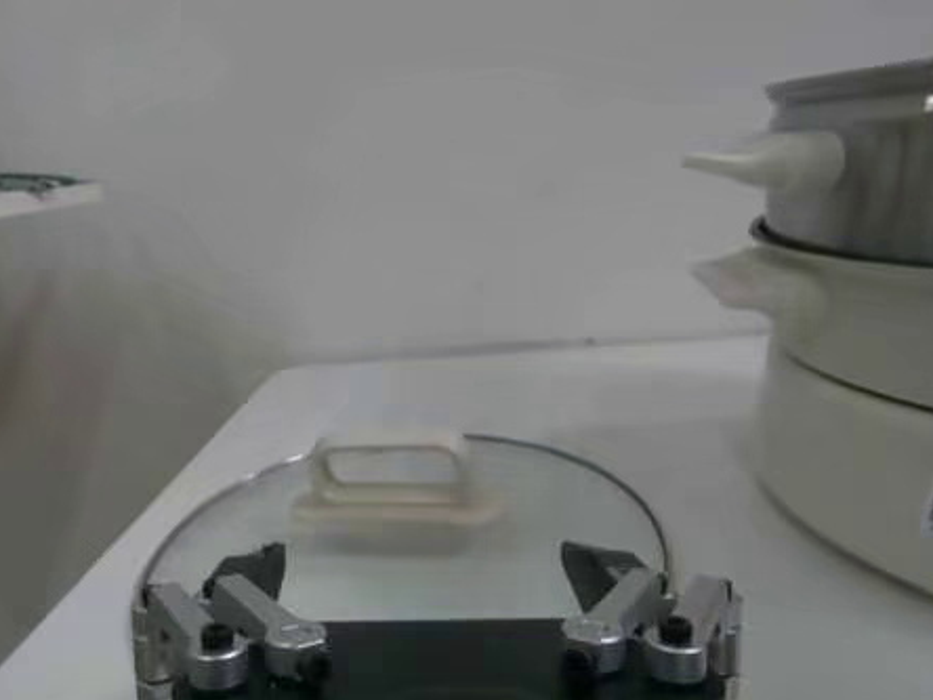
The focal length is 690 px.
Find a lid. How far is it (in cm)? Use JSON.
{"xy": [417, 558], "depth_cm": 37.4}
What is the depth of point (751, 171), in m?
0.301
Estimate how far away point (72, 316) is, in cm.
76.8
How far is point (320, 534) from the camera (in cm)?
40.8
